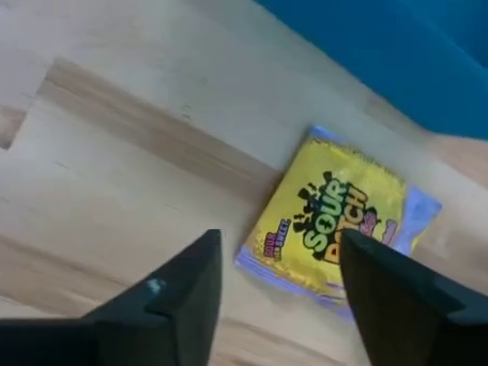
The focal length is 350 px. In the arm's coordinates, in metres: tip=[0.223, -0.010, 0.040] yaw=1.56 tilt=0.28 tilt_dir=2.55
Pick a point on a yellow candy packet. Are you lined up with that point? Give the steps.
Yellow candy packet: pixel (338, 194)
Where the gripper would land: (265, 217)
Offset right in the image ≈ 0.034 m
Offset up in the image ≈ 0.009 m
Image right, in the arm's axes = (cos(yaw), sin(yaw)) = (cos(1.56), sin(1.56)) = (0.011, 1.000)
Image up, in the arm's axes = (-sin(yaw), cos(yaw)) = (-1.000, 0.011)
Move = offset right × image right + offset up × image up = 0.034 × (0.011, 1.000) + 0.009 × (-1.000, 0.011) = (-0.009, 0.034) m
New position = tip + move = (0.223, -0.010) + (-0.009, 0.034) = (0.214, 0.024) m
Length of the move = √((-0.009)² + 0.034²) = 0.035 m
Lined up (within 0.02 m)? 0.035 ≥ 0.02, so no
